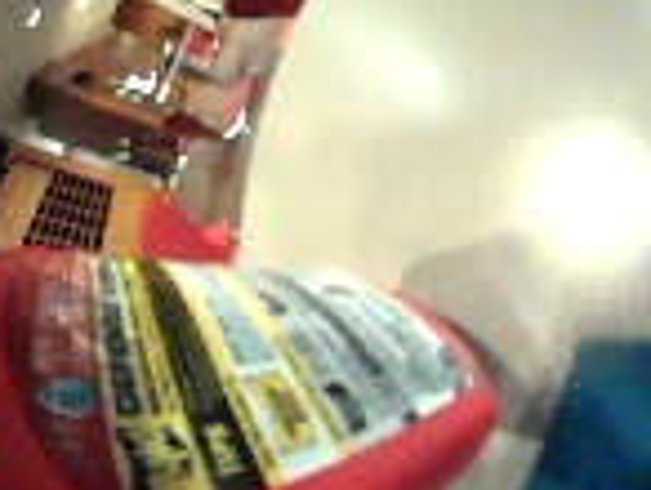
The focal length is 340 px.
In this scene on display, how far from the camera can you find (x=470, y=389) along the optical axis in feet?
0.424

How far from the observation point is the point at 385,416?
0.362ft

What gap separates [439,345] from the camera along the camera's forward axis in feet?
0.459

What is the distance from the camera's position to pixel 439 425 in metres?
0.115
